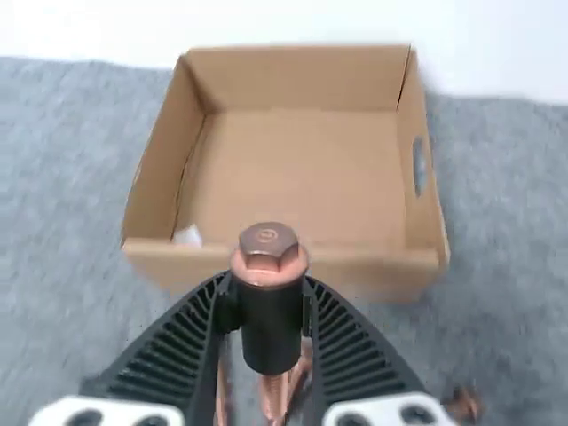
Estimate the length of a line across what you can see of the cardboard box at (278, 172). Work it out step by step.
Real size ≈ 20.1 cm
Edge pixels: (137, 172), (432, 172)
Size in pixels = 432 − 137 = 295 px
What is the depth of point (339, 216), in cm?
31.7
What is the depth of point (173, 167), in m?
0.33
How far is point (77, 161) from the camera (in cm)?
36.4
